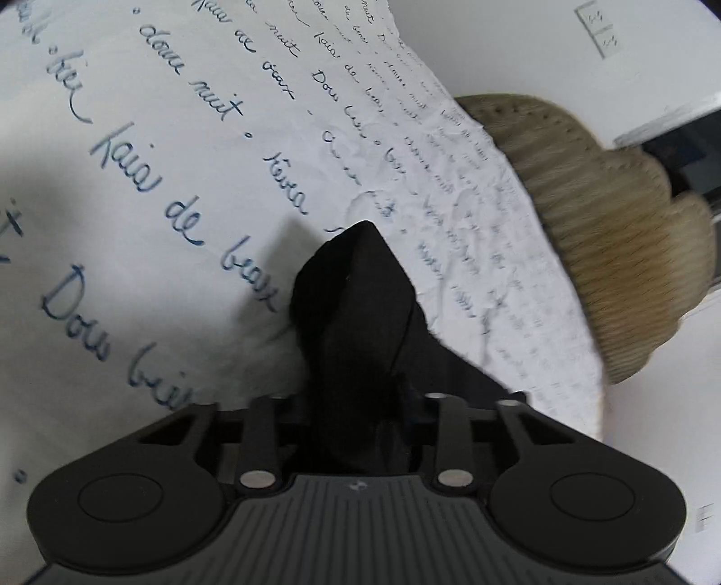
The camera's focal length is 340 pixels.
Operator: Estimate the distance between the camera and the beige headboard at (600, 234). (in cm) Return JSON.
Robot: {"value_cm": 97.4}
Operator: am i right that the spot at pixel (581, 231) is further from camera than the spot at pixel (630, 416)
Return JSON.
Robot: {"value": false}
Operator: How far is the spot at pixel (124, 132) to the spot at pixel (315, 45) (cm)? Return JSON.
Robot: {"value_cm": 21.6}
Operator: Camera distance of the spot at pixel (521, 347) (cm)? Return JSON.
Robot: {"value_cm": 38.1}
